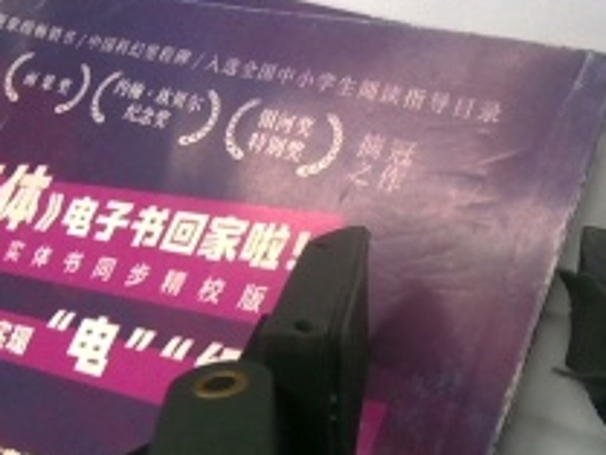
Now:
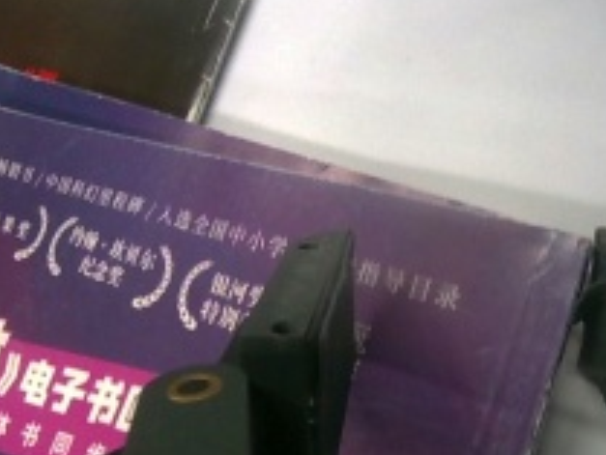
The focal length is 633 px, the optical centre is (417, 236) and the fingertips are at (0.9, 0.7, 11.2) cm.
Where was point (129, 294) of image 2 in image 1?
[175, 133]
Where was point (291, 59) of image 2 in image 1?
out of view
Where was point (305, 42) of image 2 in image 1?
out of view
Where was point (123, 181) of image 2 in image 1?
[170, 37]
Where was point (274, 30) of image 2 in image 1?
out of view
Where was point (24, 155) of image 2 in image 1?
[66, 19]
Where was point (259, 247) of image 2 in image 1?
[308, 83]
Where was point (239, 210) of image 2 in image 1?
[288, 54]
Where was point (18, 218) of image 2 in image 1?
[59, 76]
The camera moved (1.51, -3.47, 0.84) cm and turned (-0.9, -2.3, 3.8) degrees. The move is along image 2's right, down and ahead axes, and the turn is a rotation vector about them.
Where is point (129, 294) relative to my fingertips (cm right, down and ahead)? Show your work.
In image 1: (175, 133)
Lens distortion: small
Without the rotation = (175, 133) rotated by (0.9, 2.3, -3.8) degrees = (197, 140)
Disparity in y = 140 - 294 = -154 px
Pixels from centre = 140 - 236 = -96 px
Depth = (focal length * move down - pixels from centre * move ahead) / disparity = (633 * (-3.47) - (-96) * 0.84) / (-154) = (-2196.51 - (-80.64)) / (-154) = -2115.87 / (-154) = 13.7 cm
Right of the camera = (x - centre x) * depth / focal length = (129 - 417) * 13.7 / 633 = -6.2 cm
Down from the camera = (y - centre y) * depth / focal length = (294 - 236) * 13.7 / 633 = 1.3 cm
Offset = (right, down, depth) - fingertips = (-6.2, 1.3, 13.7) - (0.9, 0.7, 11.2) = (-7.1, 0.6, 2.5) cm
Is that point where the fingertips would close? no
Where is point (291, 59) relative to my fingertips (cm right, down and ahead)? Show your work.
In image 1: out of view, so can't triangulate
Depth by eye ~ 15.7 cm
Right of the camera = (x - centre x) * depth / focal length = (291 - 417) * 15.7 / 633 = -3.1 cm
Down from the camera = (y - centre y) * depth / focal length = (59 - 236) * 15.7 / 633 = -4.4 cm
Offset = (right, down, depth) - fingertips = (-3.1, -4.4, 15.7) - (0.9, 0.7, 11.2) = (-4.0, -5.1, 4.5) cm
Is that point where the fingertips would close? no
